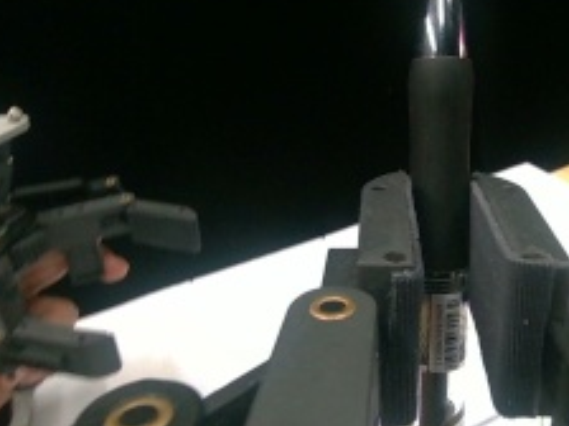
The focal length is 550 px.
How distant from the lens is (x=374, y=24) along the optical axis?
42.22 inches

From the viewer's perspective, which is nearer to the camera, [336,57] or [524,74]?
[336,57]

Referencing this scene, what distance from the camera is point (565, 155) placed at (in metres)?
1.342

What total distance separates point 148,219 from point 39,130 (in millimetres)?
750

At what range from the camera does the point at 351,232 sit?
1.805 ft

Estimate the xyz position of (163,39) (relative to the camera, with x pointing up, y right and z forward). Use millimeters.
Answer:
(301, -203, 983)

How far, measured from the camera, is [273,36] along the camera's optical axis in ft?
3.377

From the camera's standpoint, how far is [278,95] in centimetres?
107.0

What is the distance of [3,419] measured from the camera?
1.226 feet

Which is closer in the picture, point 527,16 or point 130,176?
point 130,176

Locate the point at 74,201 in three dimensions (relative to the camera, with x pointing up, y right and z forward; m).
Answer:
(0.007, -0.115, 0.334)

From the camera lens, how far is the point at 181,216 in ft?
1.055

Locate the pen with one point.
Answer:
(440, 135)

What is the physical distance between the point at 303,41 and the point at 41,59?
17.31 inches

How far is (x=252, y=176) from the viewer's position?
111.0cm

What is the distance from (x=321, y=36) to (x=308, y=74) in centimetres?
7.7

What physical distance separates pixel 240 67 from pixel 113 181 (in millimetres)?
731

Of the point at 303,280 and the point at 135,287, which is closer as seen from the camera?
the point at 303,280
